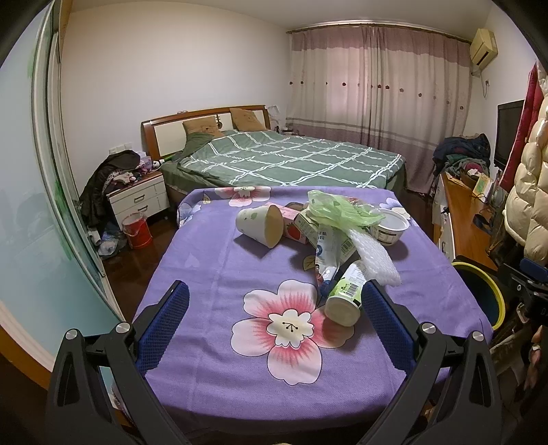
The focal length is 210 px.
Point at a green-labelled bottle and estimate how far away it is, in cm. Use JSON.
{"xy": [344, 298], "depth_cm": 23.8}
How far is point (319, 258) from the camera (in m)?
0.321
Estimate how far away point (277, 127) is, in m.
3.328
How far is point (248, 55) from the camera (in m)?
2.352
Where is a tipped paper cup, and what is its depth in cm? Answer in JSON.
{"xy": [260, 225], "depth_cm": 39.5}
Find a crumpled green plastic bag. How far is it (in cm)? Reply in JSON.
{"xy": [339, 214], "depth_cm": 34.8}
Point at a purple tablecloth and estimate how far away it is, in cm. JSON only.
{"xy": [212, 260], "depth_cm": 38.8}
